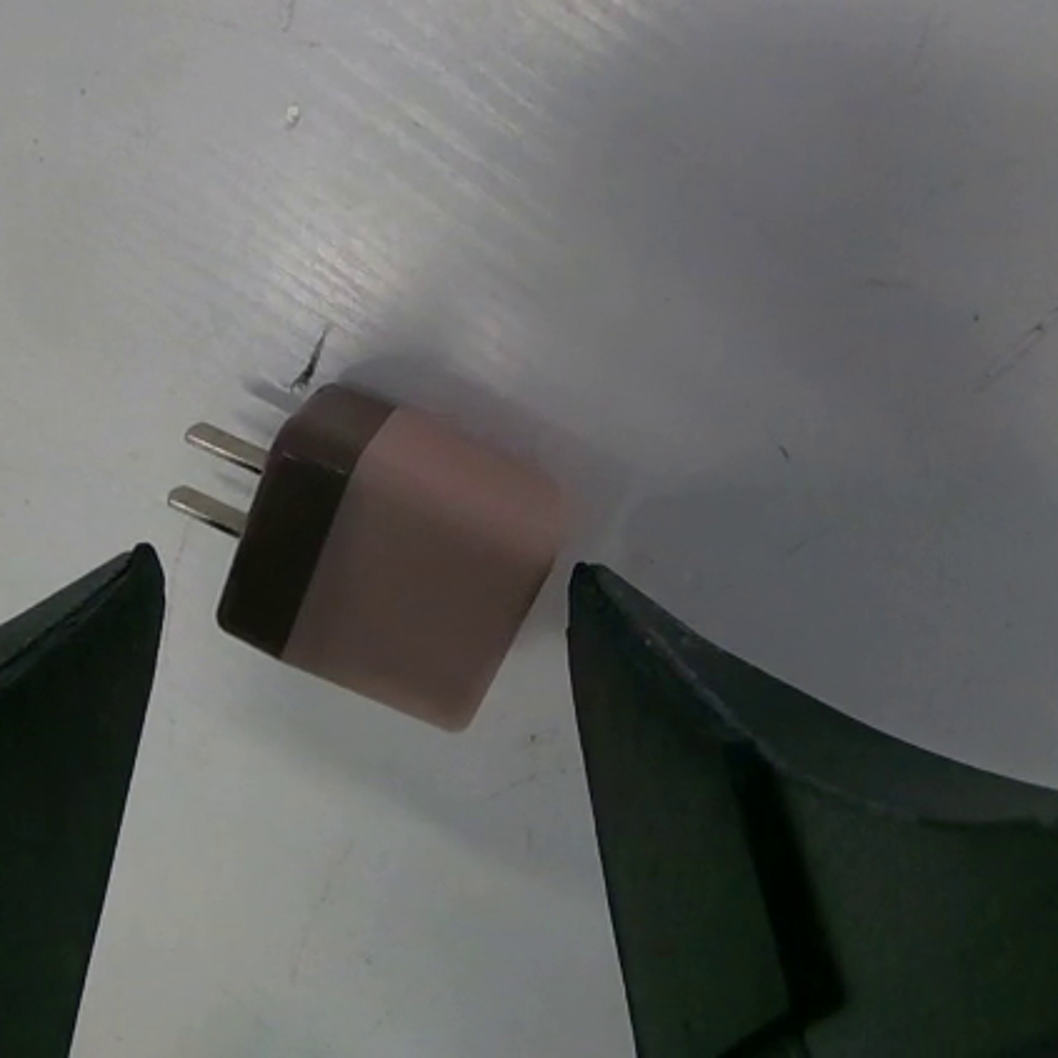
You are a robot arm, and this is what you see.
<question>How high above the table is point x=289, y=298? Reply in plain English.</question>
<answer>Its height is 0.0 inches.</answer>
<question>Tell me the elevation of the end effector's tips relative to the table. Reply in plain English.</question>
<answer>The tips are 0.9 inches up.</answer>
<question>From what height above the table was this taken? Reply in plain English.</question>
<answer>It's 5.9 inches up.</answer>
